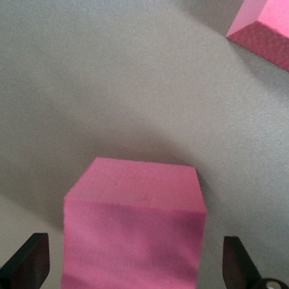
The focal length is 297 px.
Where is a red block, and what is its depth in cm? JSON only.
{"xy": [131, 219], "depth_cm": 12.2}
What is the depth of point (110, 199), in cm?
12.4
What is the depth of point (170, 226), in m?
0.122
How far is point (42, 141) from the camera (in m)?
0.176
